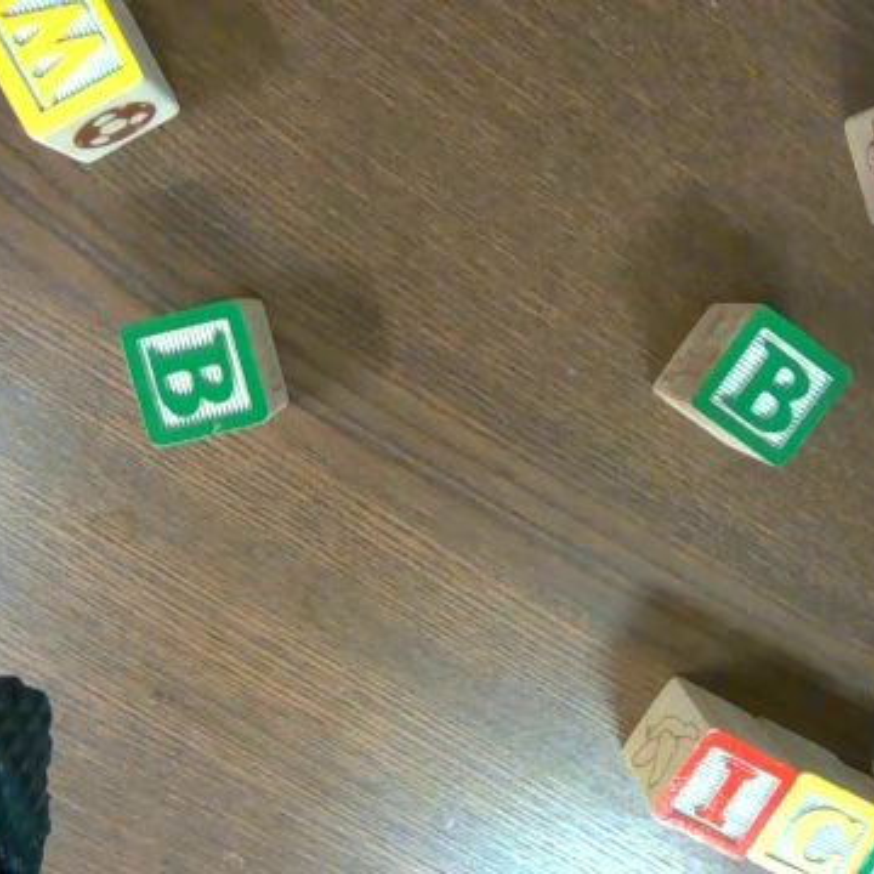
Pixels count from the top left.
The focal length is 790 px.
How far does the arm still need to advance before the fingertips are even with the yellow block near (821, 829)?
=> About 7.4 centimetres, forward only.
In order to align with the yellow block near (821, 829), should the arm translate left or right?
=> My answer: right.
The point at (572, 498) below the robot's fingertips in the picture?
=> No.
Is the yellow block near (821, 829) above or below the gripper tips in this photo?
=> The yellow block near (821, 829) appears below the gripper tips in the photo.
